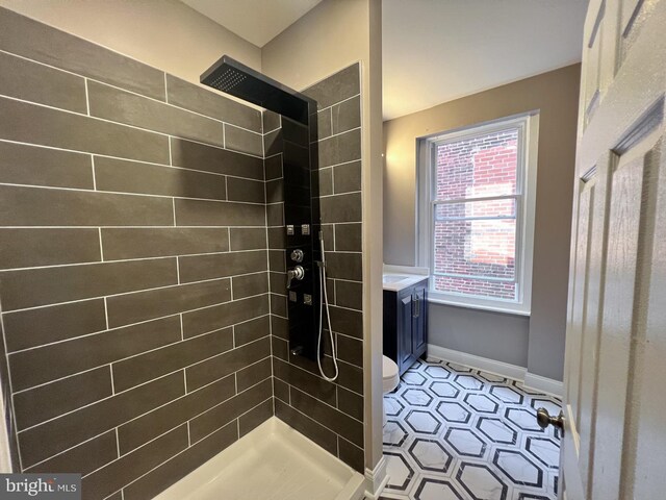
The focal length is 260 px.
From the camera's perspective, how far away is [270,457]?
1.58 m

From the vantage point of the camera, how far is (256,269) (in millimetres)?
1649

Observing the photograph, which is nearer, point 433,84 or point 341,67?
point 341,67

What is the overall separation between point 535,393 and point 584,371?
214cm

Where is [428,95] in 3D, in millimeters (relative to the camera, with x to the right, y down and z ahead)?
(855, -1387, 2340)

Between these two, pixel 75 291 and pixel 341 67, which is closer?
pixel 75 291

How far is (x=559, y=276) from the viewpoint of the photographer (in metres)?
2.02

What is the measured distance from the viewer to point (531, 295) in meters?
2.21

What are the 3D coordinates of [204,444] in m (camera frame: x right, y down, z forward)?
(-0.71, 1.07, 1.44)

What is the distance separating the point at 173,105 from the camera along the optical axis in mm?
1269

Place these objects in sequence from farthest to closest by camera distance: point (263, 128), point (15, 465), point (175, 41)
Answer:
1. point (263, 128)
2. point (175, 41)
3. point (15, 465)

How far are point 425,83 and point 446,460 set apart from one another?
8.83 feet

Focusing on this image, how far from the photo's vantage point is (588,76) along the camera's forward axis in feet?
2.26

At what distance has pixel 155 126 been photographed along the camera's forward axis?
1.21m

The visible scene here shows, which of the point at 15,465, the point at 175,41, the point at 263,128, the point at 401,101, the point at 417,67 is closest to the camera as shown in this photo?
the point at 15,465

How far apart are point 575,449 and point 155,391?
5.12 feet

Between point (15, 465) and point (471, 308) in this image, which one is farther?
point (471, 308)

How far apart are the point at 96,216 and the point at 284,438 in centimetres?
164

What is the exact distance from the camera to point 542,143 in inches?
80.0

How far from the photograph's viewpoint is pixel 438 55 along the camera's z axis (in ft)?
5.92

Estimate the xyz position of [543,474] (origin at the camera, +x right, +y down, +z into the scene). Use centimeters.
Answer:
(116, 124, 144)

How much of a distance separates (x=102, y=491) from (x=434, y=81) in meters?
3.17

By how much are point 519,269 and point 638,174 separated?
93.4 inches
